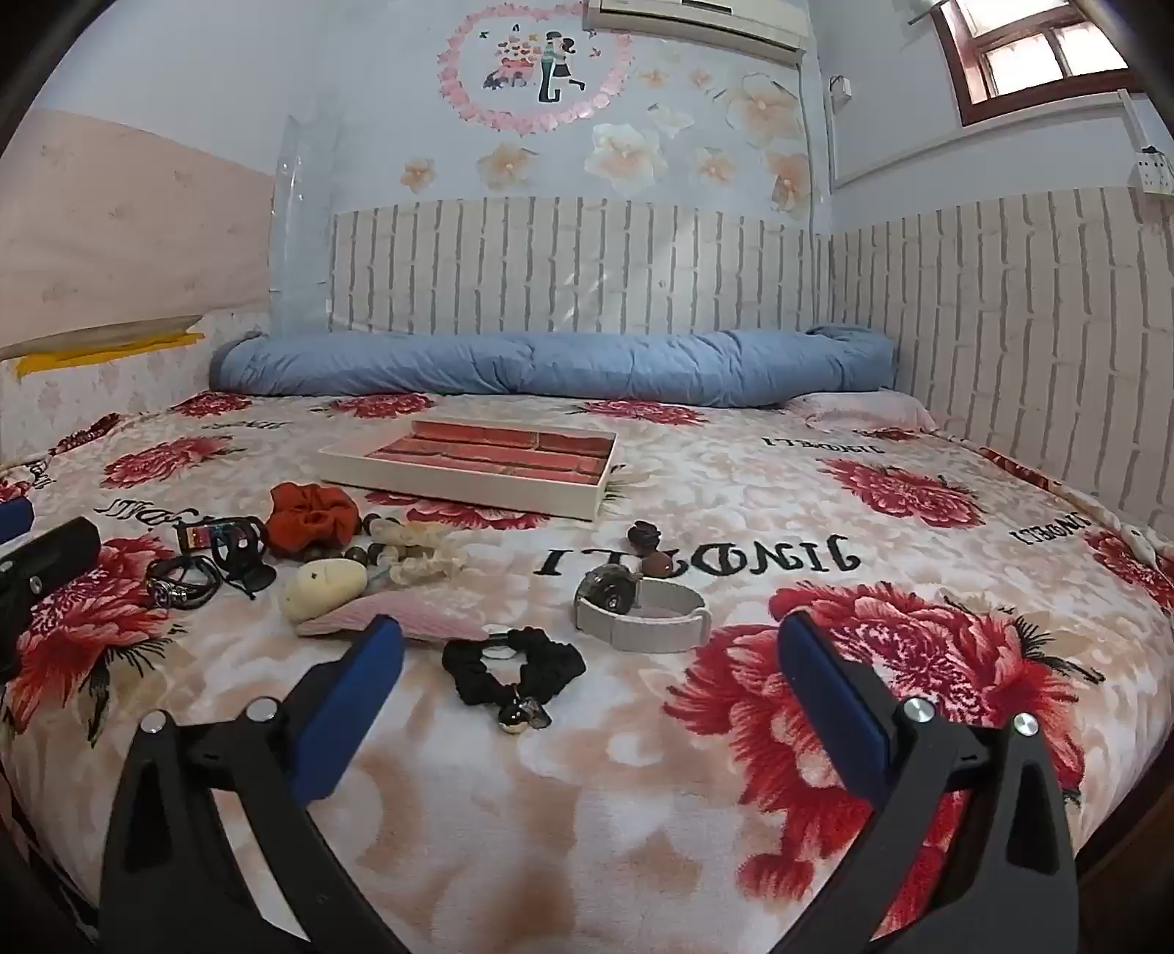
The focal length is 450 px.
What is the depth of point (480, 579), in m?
0.31
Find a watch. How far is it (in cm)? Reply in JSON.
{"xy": [646, 604], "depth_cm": 28.8}
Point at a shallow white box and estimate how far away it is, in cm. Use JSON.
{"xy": [344, 461], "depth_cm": 45.7}
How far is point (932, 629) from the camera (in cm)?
23.7
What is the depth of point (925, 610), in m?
0.27
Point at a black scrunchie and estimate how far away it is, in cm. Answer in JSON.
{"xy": [552, 664], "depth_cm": 20.8}
